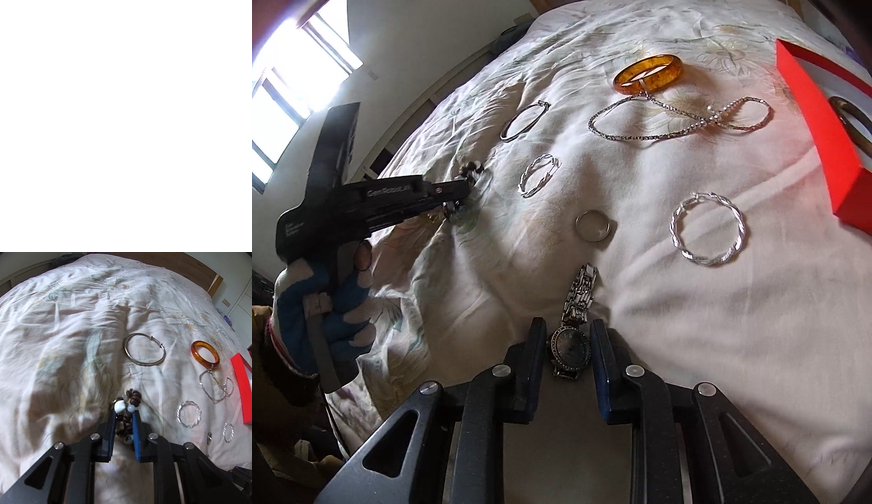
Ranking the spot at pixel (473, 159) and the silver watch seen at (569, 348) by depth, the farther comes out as the spot at pixel (473, 159).
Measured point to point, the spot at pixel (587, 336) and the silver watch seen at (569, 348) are 1.2 cm apart.
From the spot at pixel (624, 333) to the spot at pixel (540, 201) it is 9.9 cm.
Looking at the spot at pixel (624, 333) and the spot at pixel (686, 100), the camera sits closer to the spot at pixel (624, 333).
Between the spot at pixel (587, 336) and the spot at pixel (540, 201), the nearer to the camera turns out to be the spot at pixel (587, 336).
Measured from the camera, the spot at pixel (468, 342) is 12.2 cm away.
